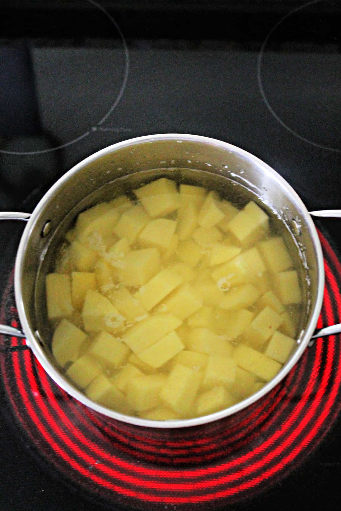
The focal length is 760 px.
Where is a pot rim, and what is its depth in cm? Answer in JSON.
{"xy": [137, 419], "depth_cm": 49.1}
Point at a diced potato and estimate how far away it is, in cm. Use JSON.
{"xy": [150, 331], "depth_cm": 57.8}
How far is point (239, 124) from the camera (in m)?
0.670
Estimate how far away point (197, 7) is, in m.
0.722
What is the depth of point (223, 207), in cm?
64.1
